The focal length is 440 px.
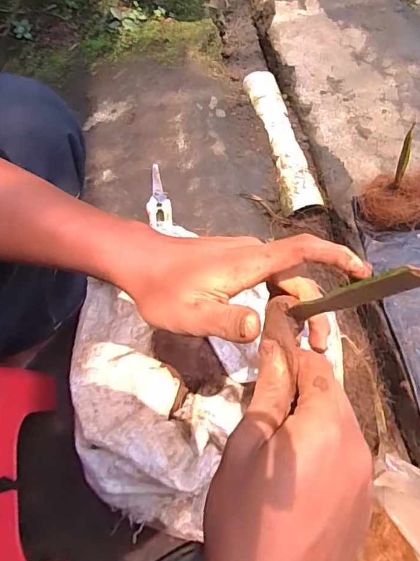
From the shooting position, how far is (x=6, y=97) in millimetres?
420

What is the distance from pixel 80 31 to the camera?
1.045 m

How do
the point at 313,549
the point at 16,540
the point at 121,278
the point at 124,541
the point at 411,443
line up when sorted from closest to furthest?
the point at 313,549
the point at 121,278
the point at 16,540
the point at 124,541
the point at 411,443

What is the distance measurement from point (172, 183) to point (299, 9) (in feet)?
2.034

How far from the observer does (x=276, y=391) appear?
0.292 m

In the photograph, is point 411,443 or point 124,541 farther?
point 411,443

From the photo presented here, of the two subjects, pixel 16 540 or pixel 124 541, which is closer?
pixel 16 540

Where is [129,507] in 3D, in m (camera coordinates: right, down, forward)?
(-0.092, 0.246, 0.633)

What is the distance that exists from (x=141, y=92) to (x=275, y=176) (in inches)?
14.82

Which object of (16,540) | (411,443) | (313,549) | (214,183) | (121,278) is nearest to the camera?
(313,549)

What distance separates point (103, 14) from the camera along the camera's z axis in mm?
1062

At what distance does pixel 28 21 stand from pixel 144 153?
0.525 meters

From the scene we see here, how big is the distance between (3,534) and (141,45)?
96.8cm

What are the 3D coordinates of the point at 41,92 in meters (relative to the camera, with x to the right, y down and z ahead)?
(-0.173, -0.197, 0.428)

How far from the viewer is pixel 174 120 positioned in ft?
3.099

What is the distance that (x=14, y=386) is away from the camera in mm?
660

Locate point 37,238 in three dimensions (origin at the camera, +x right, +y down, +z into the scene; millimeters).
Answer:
(-129, -40, 347)

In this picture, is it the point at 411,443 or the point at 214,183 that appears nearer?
the point at 411,443

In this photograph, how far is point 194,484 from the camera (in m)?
0.622

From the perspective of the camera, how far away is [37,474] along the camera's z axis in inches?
29.35

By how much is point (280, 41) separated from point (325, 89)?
20.1 centimetres

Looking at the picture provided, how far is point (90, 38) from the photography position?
103.7cm

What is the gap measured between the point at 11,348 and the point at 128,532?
0.965 feet
